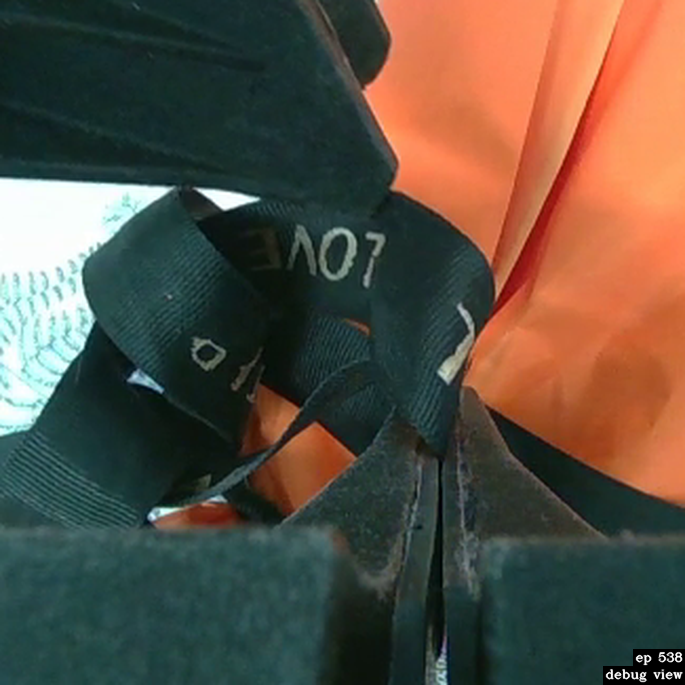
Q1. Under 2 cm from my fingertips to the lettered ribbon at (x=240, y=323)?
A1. no

